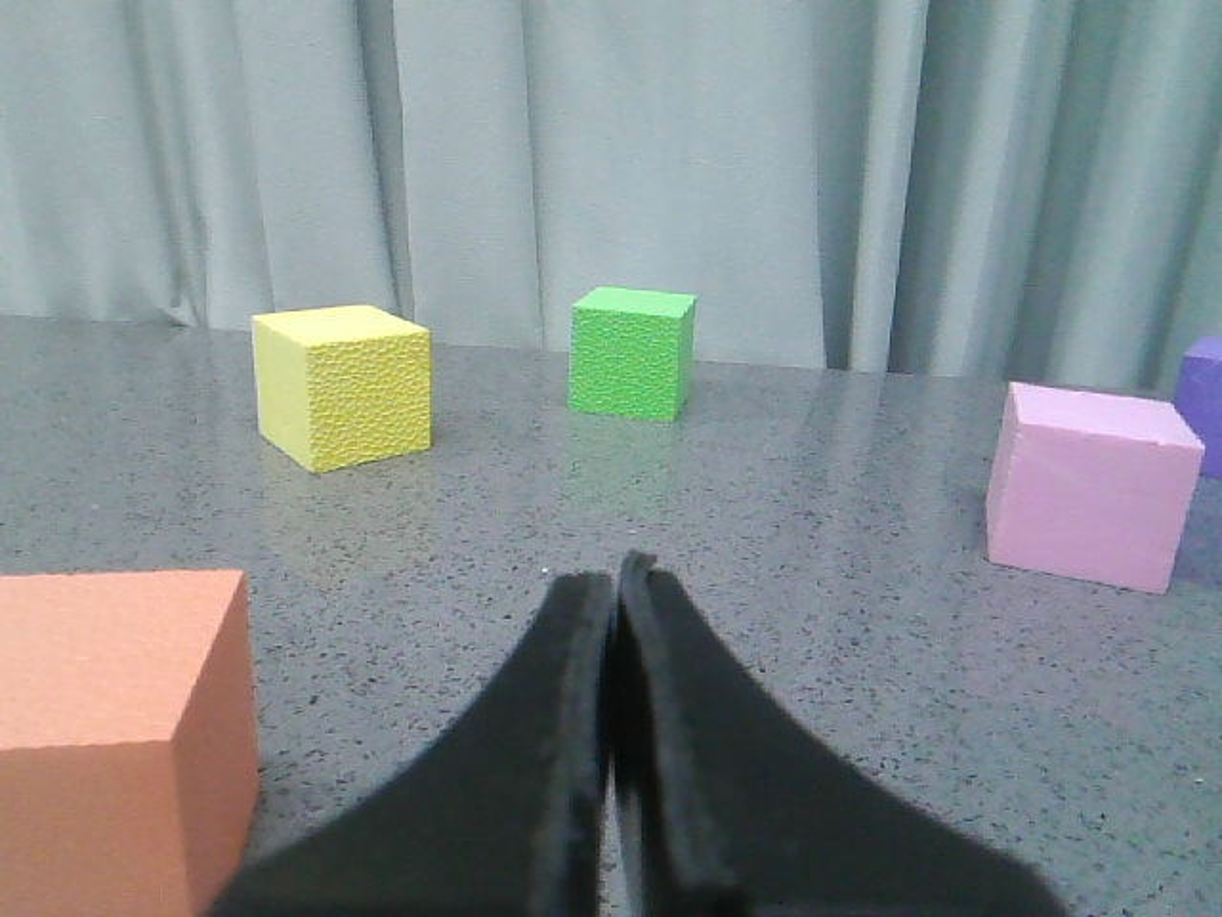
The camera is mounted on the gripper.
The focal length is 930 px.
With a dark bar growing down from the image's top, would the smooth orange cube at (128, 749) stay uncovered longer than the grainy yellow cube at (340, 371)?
Yes

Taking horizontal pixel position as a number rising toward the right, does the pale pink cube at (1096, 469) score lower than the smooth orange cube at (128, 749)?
No

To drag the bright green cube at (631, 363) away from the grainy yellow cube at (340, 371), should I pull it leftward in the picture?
No

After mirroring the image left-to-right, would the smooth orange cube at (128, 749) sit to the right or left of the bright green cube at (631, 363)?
Right

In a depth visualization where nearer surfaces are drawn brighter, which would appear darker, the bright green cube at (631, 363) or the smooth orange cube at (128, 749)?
The bright green cube

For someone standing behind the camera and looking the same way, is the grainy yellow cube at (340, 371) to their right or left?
Left

